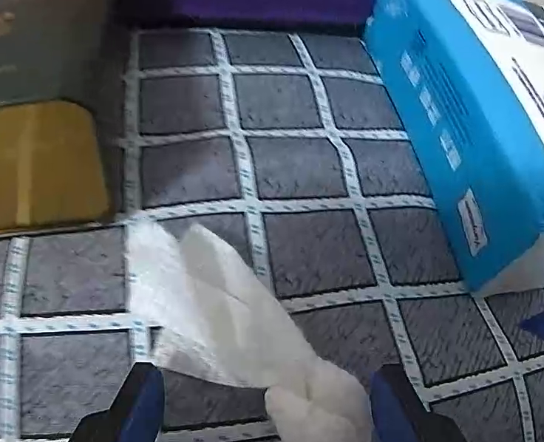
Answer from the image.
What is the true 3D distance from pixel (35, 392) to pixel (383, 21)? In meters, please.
approx 0.221 m
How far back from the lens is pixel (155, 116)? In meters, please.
0.184 m, roughly.
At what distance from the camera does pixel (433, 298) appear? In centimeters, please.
Close to 15.9 cm.
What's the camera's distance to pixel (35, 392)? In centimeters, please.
Around 11.7 cm.
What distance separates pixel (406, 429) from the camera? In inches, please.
Somewhere near 3.5 in.
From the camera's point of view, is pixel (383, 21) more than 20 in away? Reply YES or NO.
NO
